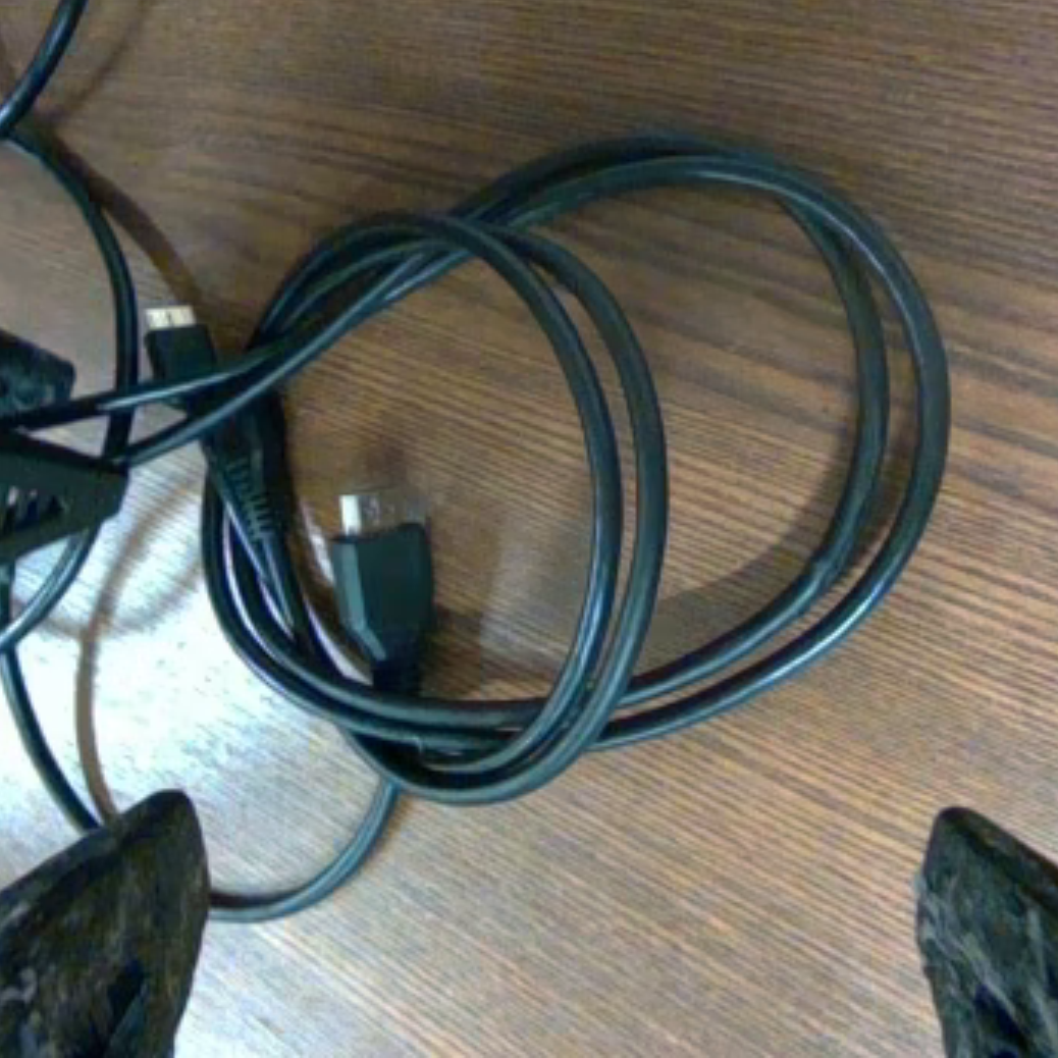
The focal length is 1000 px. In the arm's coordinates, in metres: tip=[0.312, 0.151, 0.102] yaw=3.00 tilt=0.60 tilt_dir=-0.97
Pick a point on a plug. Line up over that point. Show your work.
Plug: at (377, 551)
Spot straight below the gripper: (812, 679)
Offset right in the image: about -0.095 m
Offset up in the image: about 0.024 m
Image right, in the arm's axes = (cos(yaw), sin(yaw)) = (cos(3.00), sin(3.00)) = (-0.990, 0.141)
Image up, in the arm's axes = (-sin(yaw), cos(yaw)) = (-0.141, -0.990)
Move = offset right * image right + offset up * image up = -0.095 * (-0.990, 0.141) + 0.024 * (-0.141, -0.990) = (0.091, -0.037) m
Goal = tip + move = (0.312, 0.151) + (0.091, -0.037) = (0.403, 0.114) m
Distance to move = sqrt(0.091^2 + (-0.037)^2) = 0.098 m
Lined up before moving (within 0.02 m)? 0.098 >= 0.02, so no
